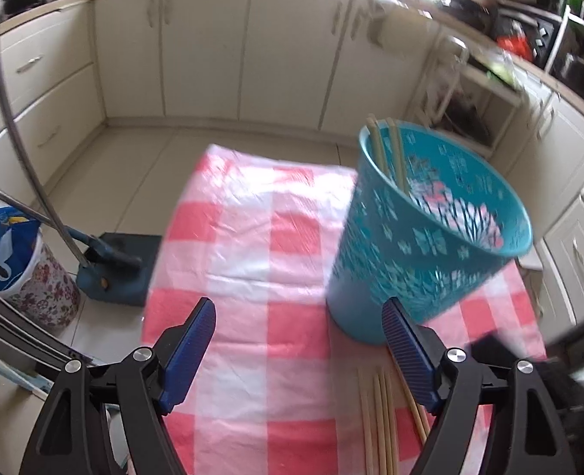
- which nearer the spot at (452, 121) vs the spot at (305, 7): spot at (305, 7)
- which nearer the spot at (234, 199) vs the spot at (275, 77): spot at (234, 199)
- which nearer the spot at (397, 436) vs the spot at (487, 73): spot at (397, 436)
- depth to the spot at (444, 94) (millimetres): 758
